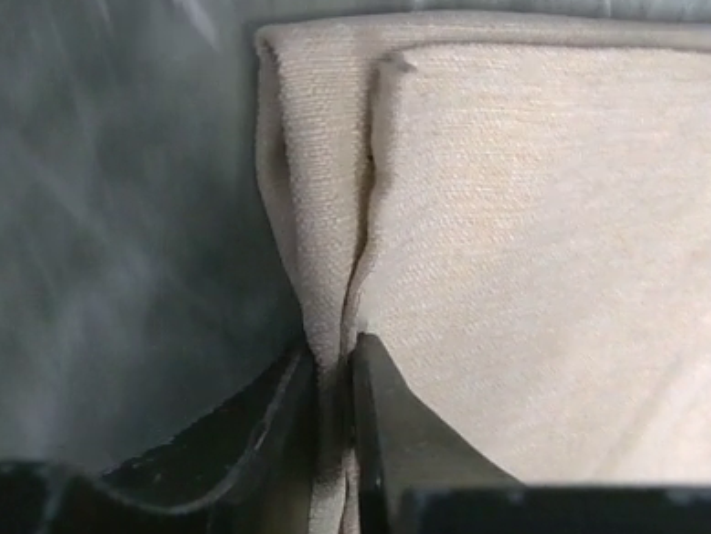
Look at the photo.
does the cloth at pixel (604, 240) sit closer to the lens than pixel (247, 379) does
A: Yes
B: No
B
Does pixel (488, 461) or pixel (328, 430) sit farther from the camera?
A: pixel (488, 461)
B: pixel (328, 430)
B
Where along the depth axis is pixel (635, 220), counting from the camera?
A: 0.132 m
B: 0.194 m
B
